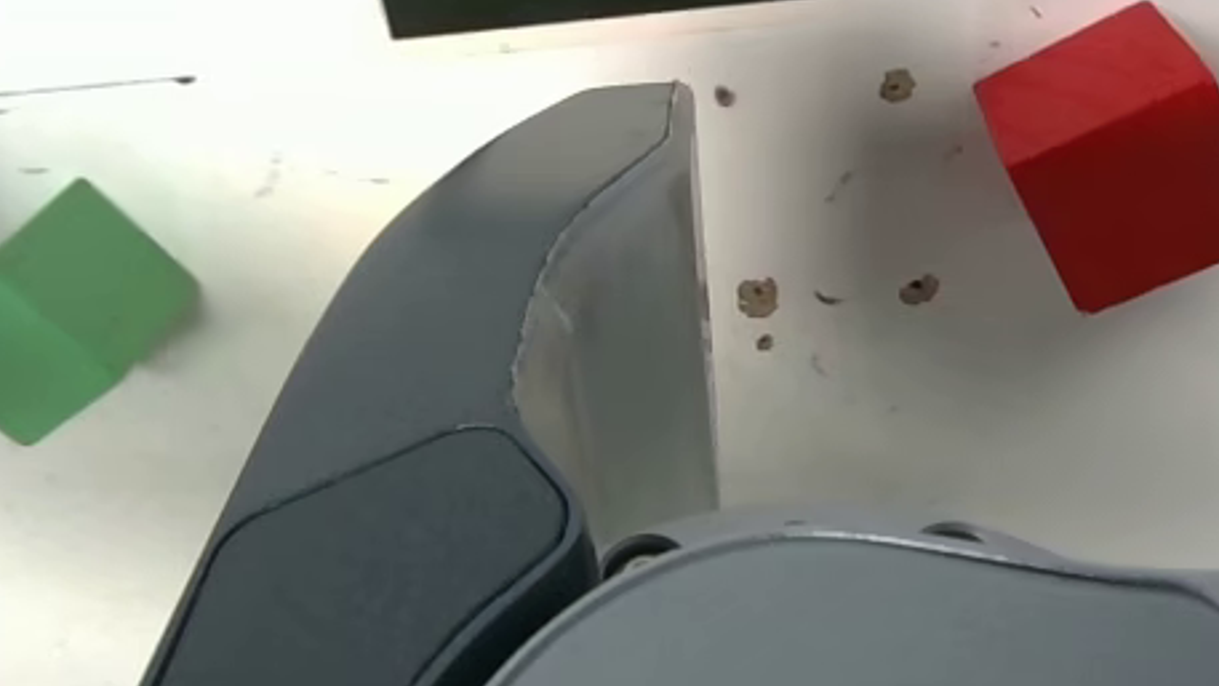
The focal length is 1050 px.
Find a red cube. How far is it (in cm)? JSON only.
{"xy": [1121, 190], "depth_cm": 19.4}
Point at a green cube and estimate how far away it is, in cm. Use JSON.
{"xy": [46, 308], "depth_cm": 23.2}
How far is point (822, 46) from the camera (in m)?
0.23
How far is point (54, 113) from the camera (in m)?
0.25
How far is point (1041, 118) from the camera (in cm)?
20.2
